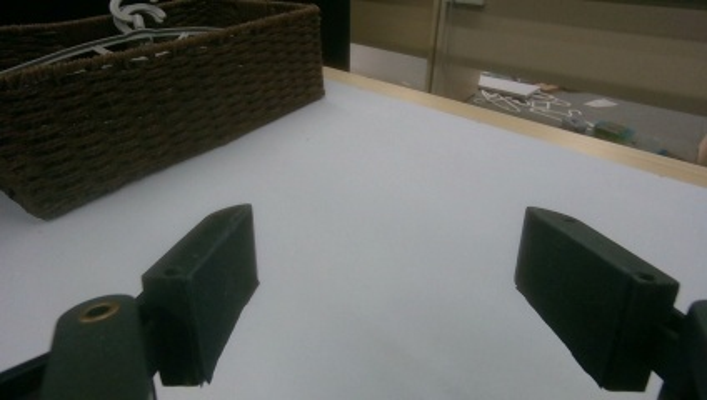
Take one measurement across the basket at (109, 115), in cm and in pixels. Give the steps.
Physical size ~ 11.6 cm
Edge pixels: (136, 47), (185, 158)
Apparent size = sqrt((185 - 136)**2 + (158 - 47)**2) = 121 px
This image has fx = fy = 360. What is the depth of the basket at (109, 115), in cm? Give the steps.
Distance from the camera = focal length * physical size / apparent size = 360 * 11.6 / 121 = 34.5 cm
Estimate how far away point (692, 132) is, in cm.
179.5
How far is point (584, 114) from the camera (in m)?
2.00
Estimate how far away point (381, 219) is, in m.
0.32
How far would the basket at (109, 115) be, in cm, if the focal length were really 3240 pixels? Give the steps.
Distance from the camera = focal length * physical size / apparent size = 3240 * 11.6 / 121 = 310.6 cm
